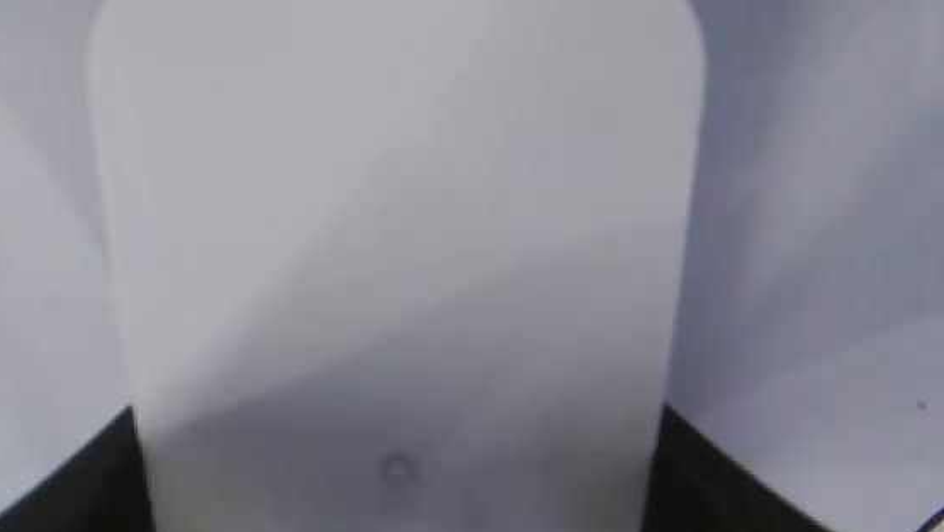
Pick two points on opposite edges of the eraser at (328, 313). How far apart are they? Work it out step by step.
Physical span ≈ 6.1 cm
Endpoints: (119, 313), (674, 313)
Apparent span = 674 - 119 = 555 px
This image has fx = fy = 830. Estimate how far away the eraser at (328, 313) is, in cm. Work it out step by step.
Distance from the camera = focal length * physical span / apparent span = 830 * 6.1 / 555 = 9.1 cm
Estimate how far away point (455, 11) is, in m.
0.080
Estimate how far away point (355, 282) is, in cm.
9.0
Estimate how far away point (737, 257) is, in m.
0.113
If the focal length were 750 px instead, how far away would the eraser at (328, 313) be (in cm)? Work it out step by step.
Distance from the camera = focal length * physical span / apparent span = 750 * 6.1 / 555 = 8.2 cm
